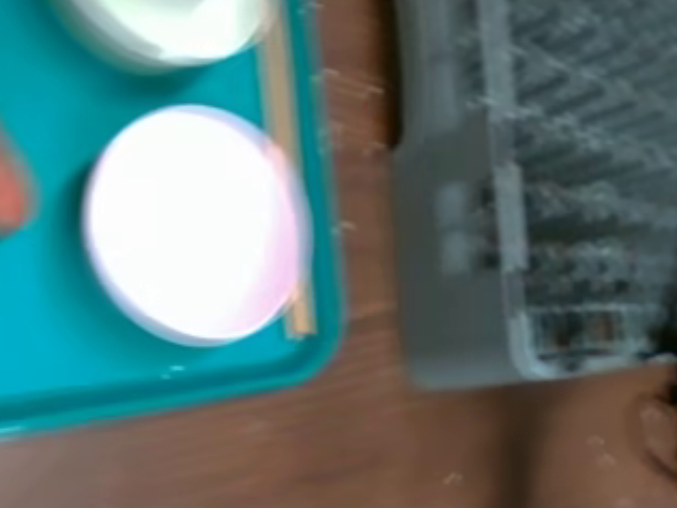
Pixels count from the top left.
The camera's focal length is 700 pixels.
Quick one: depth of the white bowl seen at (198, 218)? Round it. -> It's 0.40 meters away.
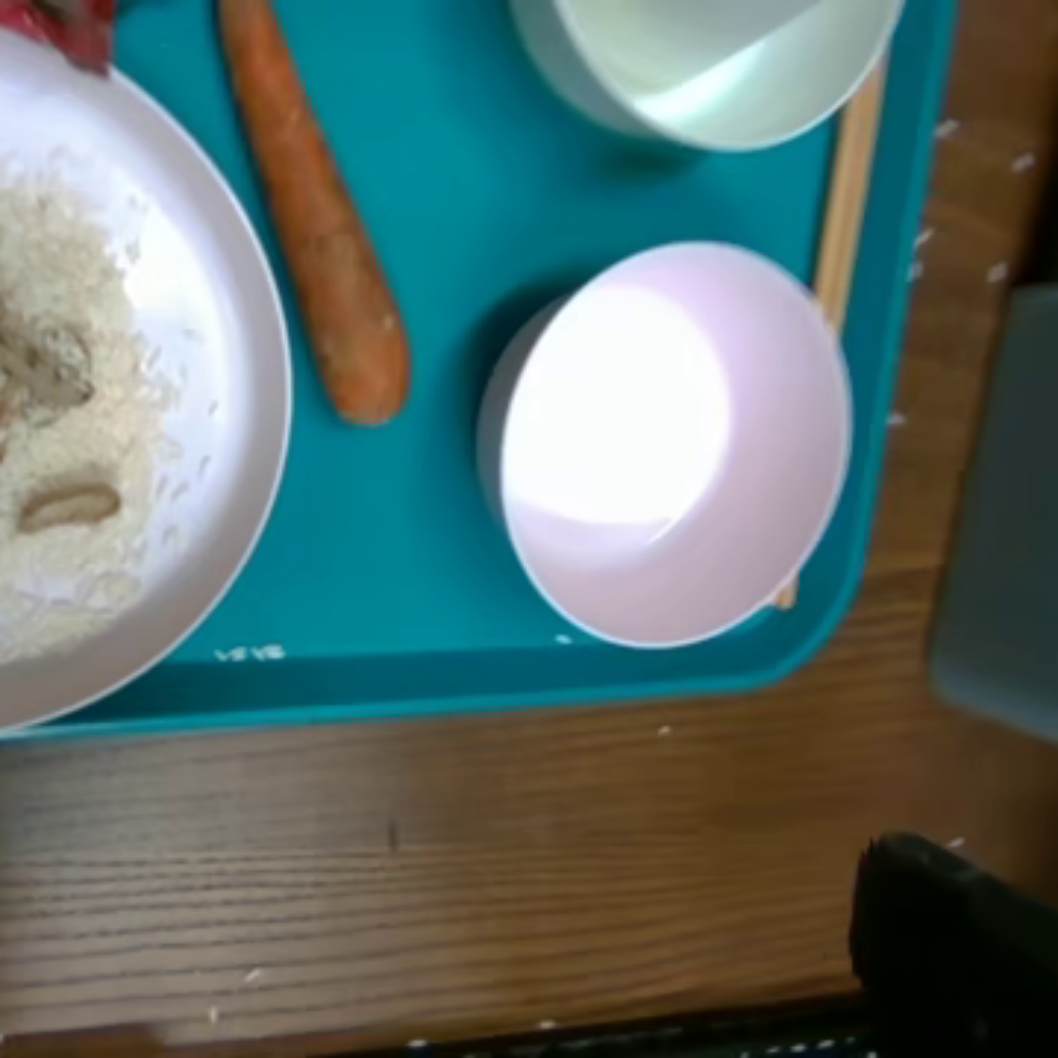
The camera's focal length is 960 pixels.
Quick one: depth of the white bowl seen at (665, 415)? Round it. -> It's 0.33 meters away.
